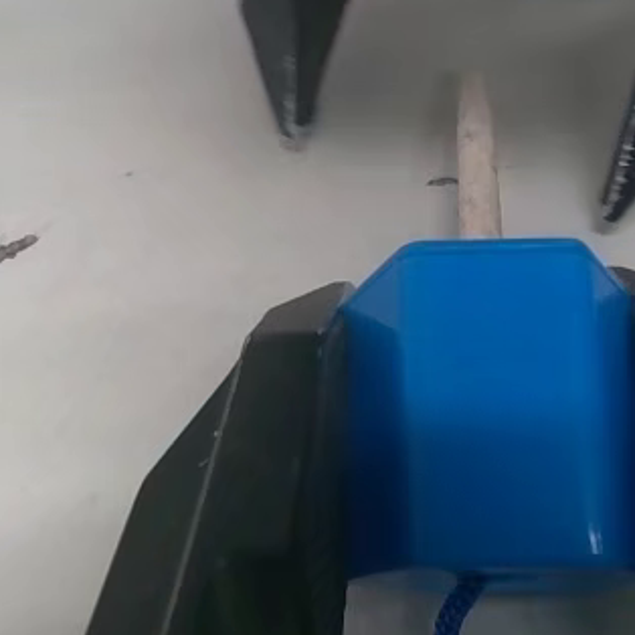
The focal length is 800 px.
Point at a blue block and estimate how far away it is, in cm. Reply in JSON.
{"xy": [496, 431], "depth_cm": 7.1}
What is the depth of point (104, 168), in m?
0.113
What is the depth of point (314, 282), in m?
0.102
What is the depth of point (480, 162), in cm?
10.5
